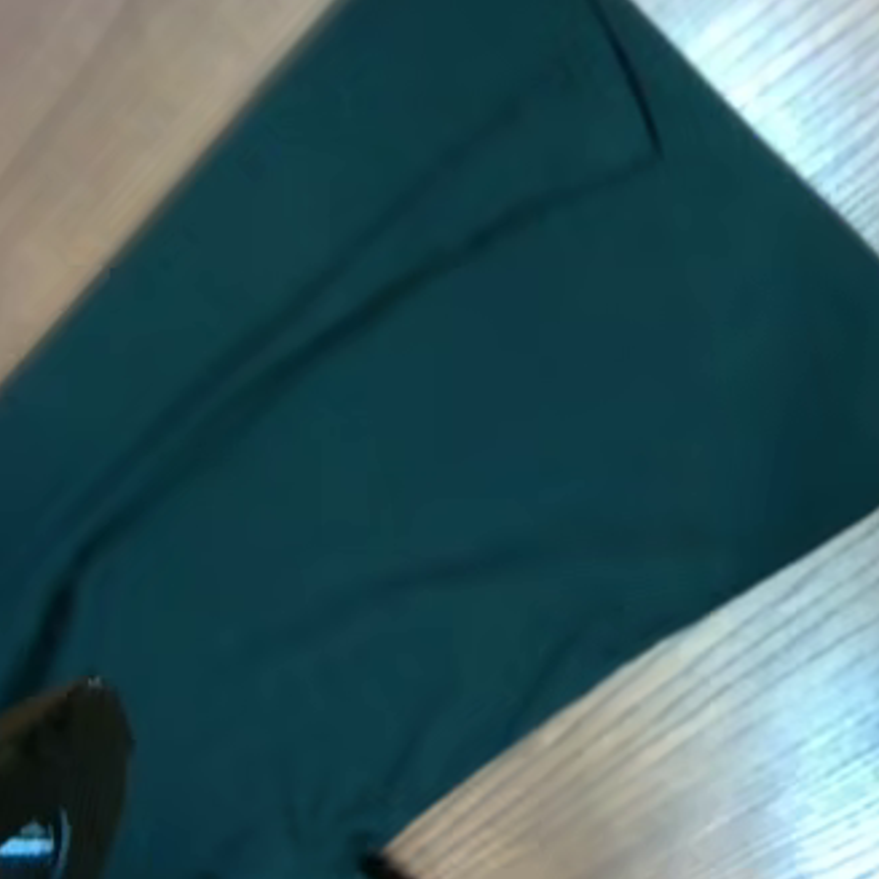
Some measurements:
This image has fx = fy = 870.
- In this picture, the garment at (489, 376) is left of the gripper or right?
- Going by the photo, left.
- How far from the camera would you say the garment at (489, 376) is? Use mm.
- 405 mm.
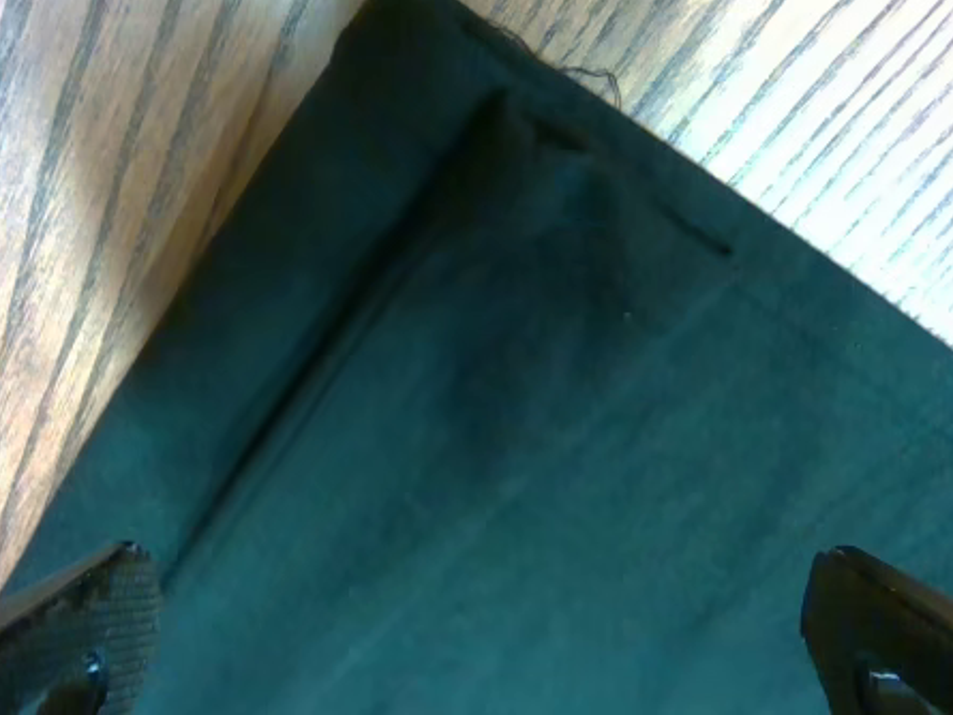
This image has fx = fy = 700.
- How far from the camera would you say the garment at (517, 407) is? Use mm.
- 168 mm.
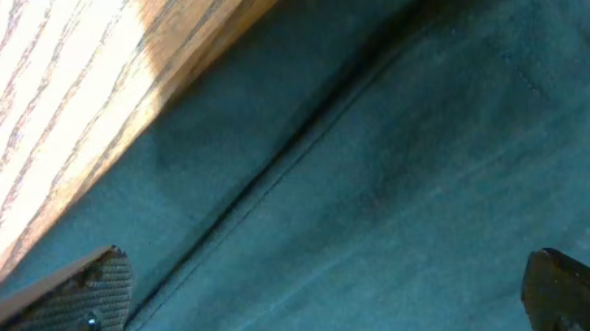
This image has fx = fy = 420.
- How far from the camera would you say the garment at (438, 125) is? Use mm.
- 156 mm.
